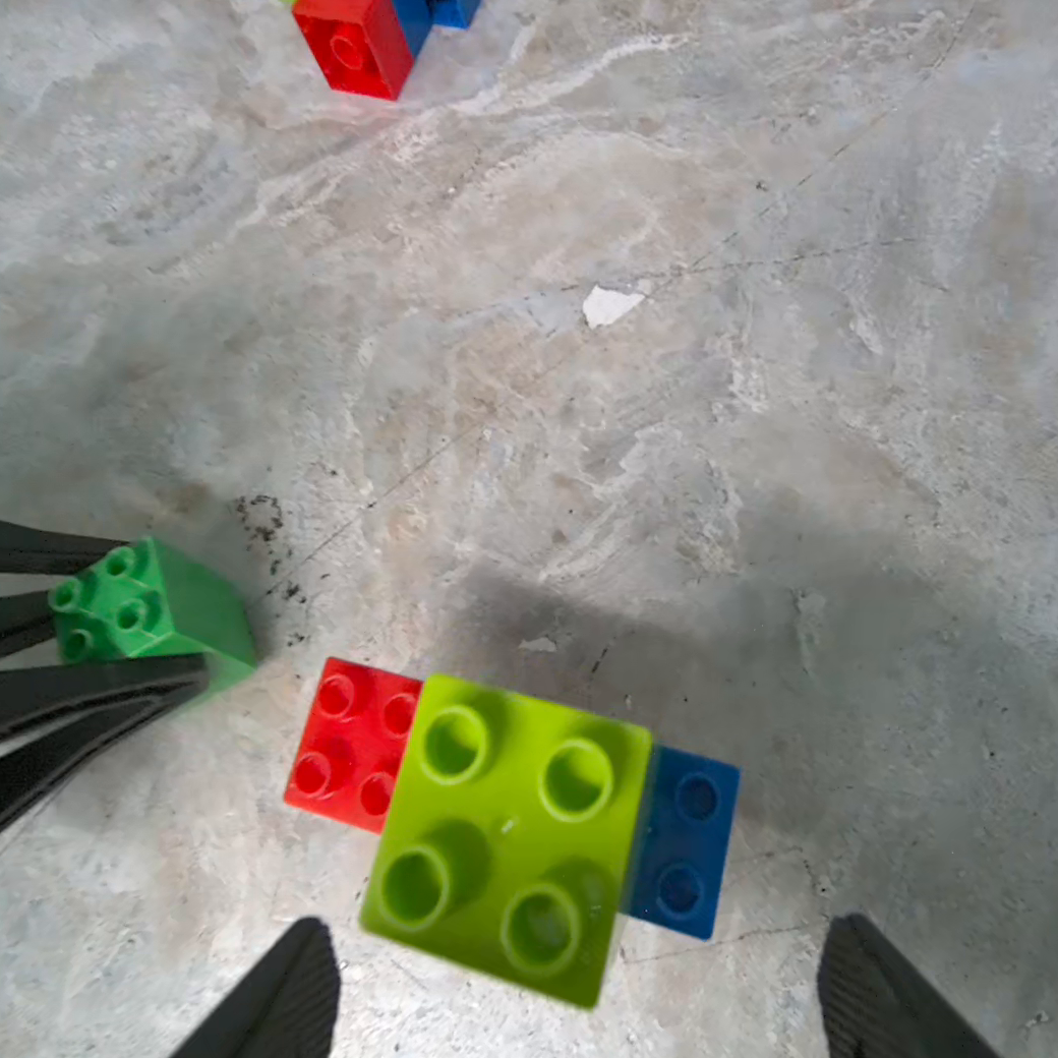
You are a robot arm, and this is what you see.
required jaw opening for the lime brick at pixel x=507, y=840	3.1 centimetres.
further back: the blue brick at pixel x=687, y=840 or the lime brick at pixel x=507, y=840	The blue brick.
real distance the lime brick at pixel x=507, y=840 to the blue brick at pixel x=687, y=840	6.5 centimetres.
